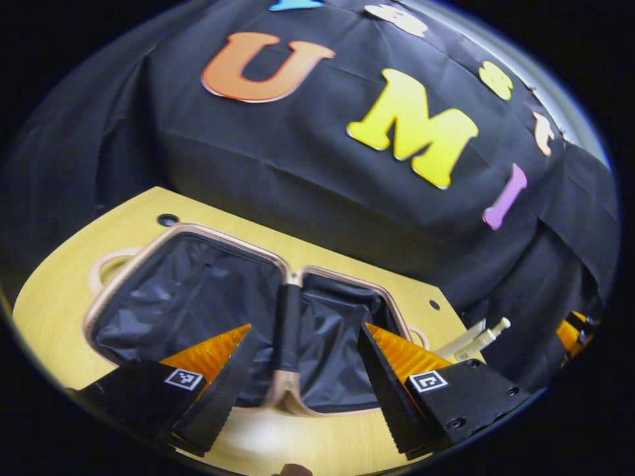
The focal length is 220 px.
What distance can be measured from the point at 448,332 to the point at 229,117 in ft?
2.943

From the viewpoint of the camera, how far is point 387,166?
48.6 centimetres

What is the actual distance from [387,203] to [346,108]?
0.982ft

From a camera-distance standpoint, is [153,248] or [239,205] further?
[239,205]

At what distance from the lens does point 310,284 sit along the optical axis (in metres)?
0.393

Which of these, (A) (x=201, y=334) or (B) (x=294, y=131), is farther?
(B) (x=294, y=131)

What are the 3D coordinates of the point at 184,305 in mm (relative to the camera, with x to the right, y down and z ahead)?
(-166, 95, 216)

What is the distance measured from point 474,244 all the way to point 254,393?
2.742 feet

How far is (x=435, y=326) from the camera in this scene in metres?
0.495

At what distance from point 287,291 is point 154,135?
0.576 m

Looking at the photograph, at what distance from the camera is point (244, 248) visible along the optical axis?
1.167 ft

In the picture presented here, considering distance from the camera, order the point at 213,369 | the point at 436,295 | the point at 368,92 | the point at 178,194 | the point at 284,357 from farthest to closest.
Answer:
the point at 436,295 → the point at 178,194 → the point at 368,92 → the point at 284,357 → the point at 213,369

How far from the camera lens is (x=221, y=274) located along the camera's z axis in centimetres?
29.0

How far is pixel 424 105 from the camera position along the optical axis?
39.8cm

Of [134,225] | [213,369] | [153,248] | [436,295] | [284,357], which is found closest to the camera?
[213,369]

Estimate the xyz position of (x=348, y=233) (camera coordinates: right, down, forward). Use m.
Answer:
(0.086, -0.014, 0.587)

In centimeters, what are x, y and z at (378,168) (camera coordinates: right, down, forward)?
(15.1, -19.8, 48.7)

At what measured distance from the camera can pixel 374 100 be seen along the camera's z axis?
39.8 centimetres

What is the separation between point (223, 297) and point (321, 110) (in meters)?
0.476

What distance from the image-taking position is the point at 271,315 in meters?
0.270

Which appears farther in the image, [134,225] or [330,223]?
[330,223]

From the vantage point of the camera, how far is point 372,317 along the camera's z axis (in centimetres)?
41.1

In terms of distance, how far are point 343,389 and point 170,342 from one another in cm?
24.4
